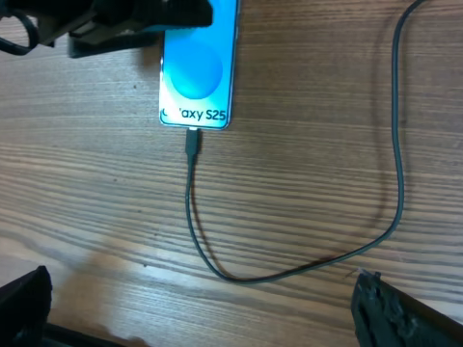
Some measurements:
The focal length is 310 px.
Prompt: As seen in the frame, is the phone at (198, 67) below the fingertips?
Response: No

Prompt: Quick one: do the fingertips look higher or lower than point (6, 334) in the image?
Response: Higher

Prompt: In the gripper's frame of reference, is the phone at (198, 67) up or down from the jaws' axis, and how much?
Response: 4.0 centimeters up

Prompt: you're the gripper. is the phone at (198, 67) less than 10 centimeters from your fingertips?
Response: No

